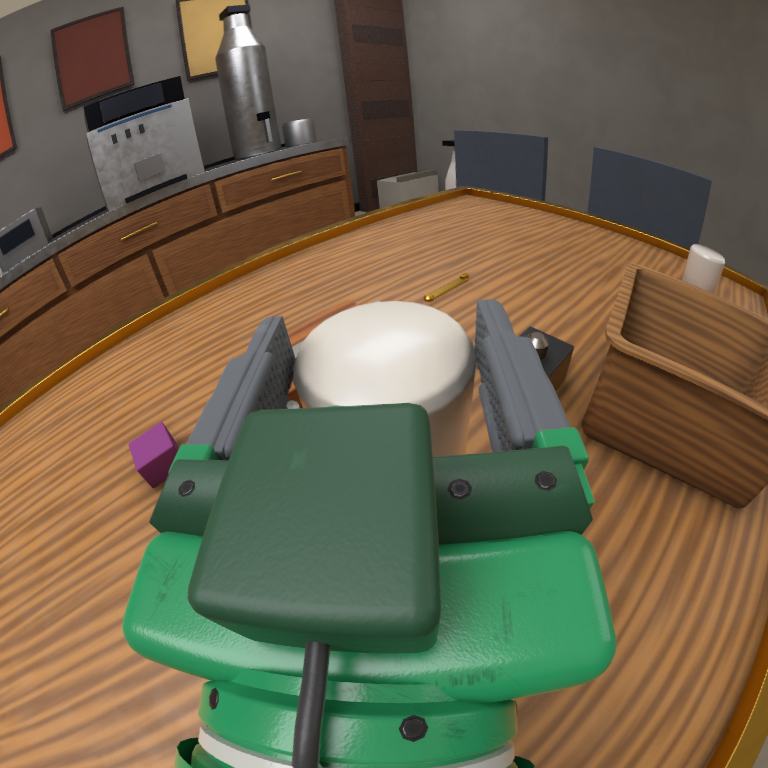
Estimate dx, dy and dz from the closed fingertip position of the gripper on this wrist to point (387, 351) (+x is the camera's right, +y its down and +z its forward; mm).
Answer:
(3, 8, -6)

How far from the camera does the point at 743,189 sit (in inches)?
57.84

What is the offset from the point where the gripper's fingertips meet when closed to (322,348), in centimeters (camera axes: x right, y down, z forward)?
(-2.6, 0.6, 0.1)

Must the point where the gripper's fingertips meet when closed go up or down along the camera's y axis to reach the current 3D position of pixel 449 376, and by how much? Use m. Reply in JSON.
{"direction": "down", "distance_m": 0.019}

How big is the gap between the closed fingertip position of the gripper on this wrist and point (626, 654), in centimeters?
28.6

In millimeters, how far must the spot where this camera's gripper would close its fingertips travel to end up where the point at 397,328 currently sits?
10

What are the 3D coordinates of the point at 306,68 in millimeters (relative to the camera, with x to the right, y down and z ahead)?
(-753, -3067, 2529)

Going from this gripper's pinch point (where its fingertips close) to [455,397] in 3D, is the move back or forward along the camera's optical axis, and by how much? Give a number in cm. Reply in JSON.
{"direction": "back", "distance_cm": 2.0}

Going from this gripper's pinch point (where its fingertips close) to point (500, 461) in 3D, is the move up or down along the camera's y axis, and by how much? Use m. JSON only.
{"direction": "down", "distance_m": 0.038}

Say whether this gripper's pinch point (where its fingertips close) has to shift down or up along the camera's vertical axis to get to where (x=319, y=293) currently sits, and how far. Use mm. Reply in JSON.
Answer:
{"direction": "up", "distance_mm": 135}

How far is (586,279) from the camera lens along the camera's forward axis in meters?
0.584

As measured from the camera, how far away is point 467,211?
93.6 centimetres

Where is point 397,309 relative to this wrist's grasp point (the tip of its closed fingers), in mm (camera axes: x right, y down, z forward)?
(8, -14, 18)

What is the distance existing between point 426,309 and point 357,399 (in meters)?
0.065

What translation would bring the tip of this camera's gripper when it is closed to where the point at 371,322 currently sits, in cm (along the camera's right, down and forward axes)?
(-0.5, -0.7, 1.2)

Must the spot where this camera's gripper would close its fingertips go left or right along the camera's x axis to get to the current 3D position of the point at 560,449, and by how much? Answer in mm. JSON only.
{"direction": "right", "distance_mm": 40}

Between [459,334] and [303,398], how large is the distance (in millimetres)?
72

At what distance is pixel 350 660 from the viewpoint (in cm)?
4.4

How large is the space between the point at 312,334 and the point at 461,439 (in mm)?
85

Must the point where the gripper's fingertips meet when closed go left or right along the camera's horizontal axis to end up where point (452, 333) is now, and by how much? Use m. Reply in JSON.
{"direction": "right", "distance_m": 0.031}
